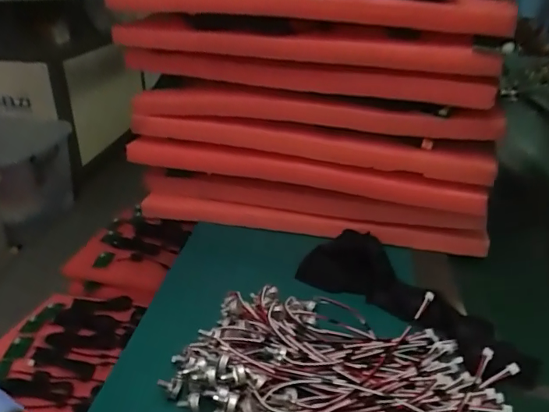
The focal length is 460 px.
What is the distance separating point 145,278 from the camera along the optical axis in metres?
1.216

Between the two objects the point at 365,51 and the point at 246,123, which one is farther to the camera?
the point at 246,123

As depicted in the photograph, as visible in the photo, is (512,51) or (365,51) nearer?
(512,51)

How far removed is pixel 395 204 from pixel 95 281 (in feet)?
3.107

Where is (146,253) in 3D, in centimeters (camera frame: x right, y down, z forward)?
(-36.0, 13.3, 130.0)

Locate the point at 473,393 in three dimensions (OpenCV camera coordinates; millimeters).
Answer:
(164, 154, 379)

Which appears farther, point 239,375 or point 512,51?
point 512,51

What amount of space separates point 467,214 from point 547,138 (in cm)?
67.4

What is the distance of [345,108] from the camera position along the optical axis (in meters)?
0.550

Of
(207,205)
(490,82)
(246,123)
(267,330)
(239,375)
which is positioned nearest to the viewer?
(239,375)

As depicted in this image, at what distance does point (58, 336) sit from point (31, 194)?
0.893 metres

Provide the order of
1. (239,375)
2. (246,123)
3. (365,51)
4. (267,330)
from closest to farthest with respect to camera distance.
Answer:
(239,375) → (267,330) → (365,51) → (246,123)

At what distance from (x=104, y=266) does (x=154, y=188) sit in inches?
24.76

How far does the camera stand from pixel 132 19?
67.9cm

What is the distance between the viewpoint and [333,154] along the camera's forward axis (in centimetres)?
59.4

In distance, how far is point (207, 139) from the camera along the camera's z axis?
65.1cm

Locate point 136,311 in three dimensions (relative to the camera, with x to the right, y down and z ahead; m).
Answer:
(-0.337, 0.259, 1.128)

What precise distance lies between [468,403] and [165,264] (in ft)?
3.271

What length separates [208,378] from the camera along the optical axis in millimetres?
384

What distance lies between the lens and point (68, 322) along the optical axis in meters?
1.067

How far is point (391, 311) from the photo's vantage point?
514 mm

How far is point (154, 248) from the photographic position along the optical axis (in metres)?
1.332

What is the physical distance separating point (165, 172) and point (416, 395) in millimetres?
472
